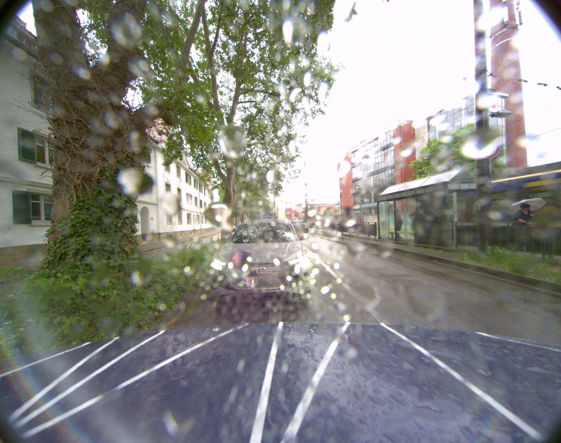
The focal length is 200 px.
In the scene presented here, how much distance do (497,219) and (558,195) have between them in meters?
1.81

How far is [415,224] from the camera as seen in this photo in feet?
30.5

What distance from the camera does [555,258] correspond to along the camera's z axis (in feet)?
16.4

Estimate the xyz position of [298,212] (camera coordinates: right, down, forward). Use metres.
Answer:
(6.29, -4.17, 75.21)

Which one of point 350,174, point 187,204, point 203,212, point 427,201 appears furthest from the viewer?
point 350,174

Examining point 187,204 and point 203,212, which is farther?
point 203,212

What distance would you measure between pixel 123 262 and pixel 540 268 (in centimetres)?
917

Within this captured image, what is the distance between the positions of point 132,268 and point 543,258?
31.7ft

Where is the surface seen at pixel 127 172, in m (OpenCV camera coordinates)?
(-2.70, -0.89, 3.45)

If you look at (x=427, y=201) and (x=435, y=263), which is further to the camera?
(x=427, y=201)

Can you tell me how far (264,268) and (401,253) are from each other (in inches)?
306

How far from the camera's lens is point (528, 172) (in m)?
7.43

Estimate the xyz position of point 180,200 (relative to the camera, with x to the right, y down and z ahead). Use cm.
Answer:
(-1320, -303, 2572)

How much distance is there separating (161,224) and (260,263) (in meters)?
21.0

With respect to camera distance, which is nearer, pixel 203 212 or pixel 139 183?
pixel 139 183

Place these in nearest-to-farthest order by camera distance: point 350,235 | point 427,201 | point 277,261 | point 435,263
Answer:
1. point 277,261
2. point 435,263
3. point 427,201
4. point 350,235

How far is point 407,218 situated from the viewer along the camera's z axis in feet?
31.6

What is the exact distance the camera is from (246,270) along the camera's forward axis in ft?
10.3

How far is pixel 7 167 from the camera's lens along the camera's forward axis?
868cm

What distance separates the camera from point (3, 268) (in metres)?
8.38

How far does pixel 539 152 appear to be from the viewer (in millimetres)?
5230

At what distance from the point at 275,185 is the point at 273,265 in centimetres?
1586

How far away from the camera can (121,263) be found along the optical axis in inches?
128
